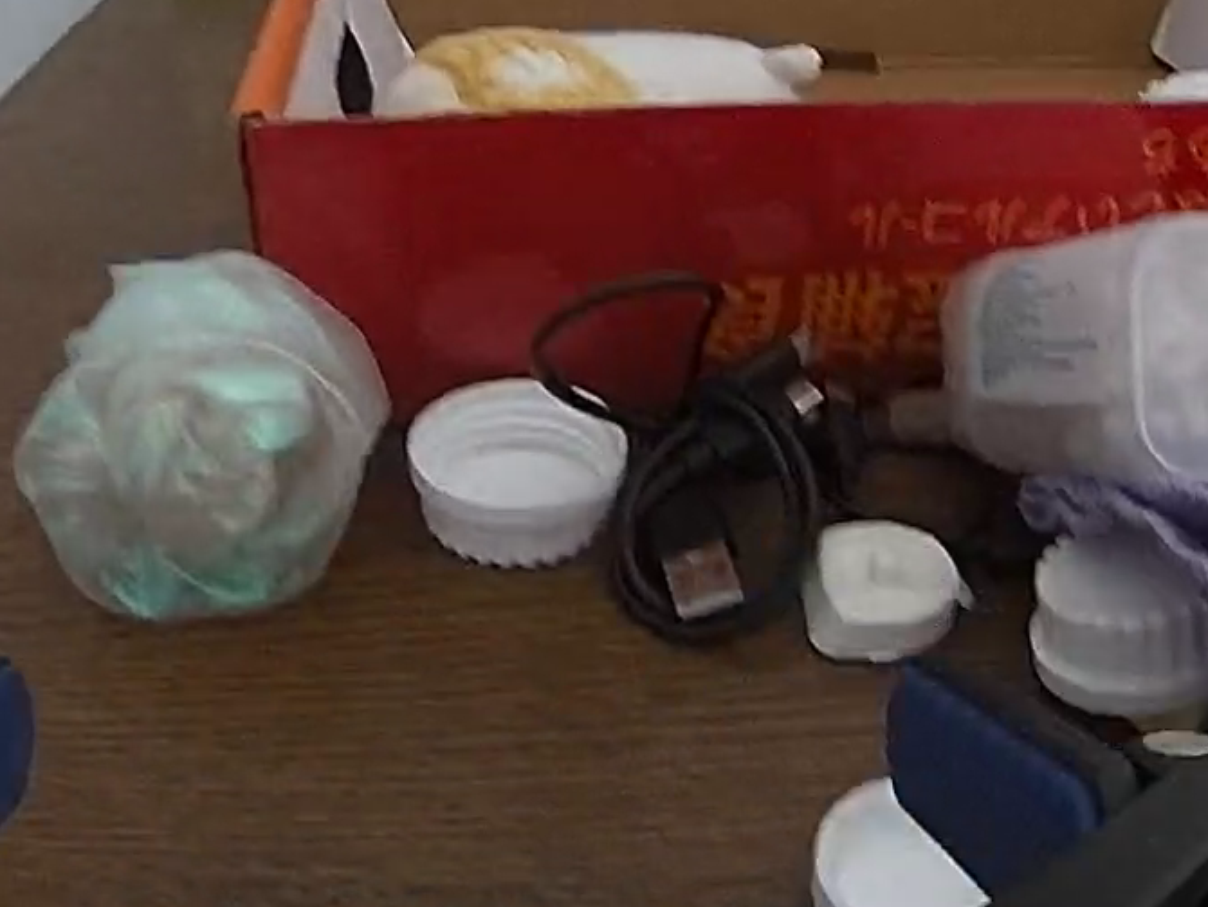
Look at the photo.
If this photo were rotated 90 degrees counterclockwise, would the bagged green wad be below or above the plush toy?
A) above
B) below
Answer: B
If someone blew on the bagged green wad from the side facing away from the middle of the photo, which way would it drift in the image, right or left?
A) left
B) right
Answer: B
